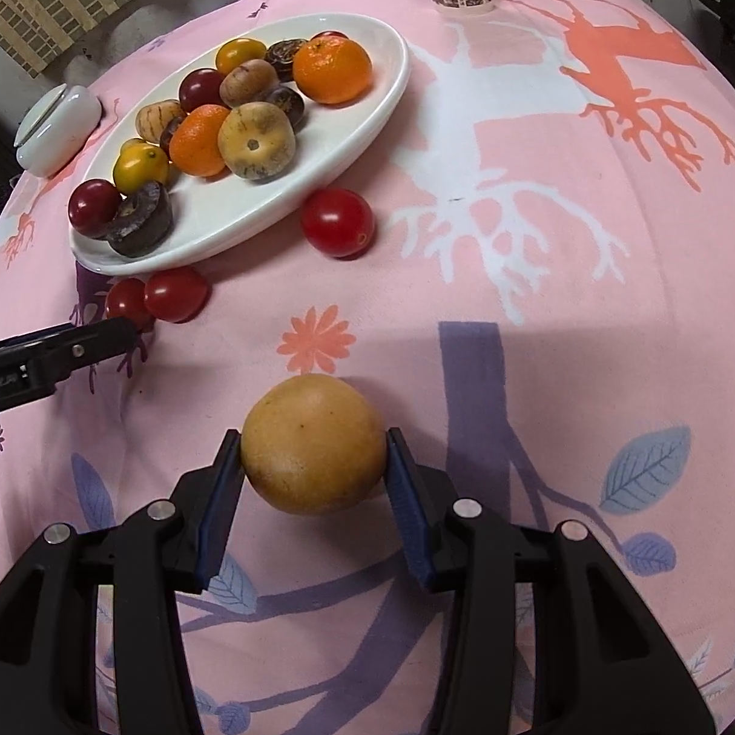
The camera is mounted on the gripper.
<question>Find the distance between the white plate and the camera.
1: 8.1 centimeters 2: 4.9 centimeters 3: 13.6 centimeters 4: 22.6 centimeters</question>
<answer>3: 13.6 centimeters</answer>
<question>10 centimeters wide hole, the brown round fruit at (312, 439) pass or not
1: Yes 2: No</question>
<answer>1: Yes</answer>
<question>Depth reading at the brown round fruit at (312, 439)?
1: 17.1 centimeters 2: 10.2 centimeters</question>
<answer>2: 10.2 centimeters</answer>
